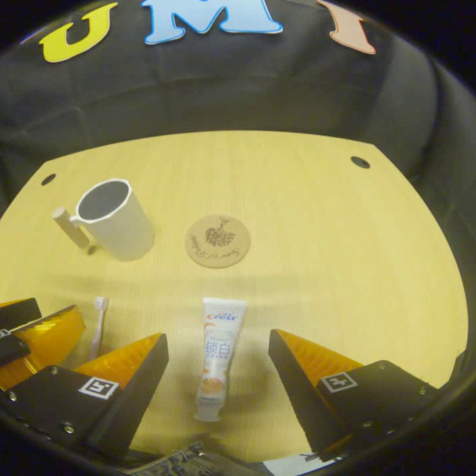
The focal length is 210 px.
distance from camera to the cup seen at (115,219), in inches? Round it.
8 in
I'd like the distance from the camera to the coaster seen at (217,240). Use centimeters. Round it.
29 cm
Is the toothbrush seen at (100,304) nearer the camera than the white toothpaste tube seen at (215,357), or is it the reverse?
the white toothpaste tube
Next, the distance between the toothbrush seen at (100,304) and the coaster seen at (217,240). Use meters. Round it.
0.19 m
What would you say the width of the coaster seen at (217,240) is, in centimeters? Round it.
9 cm
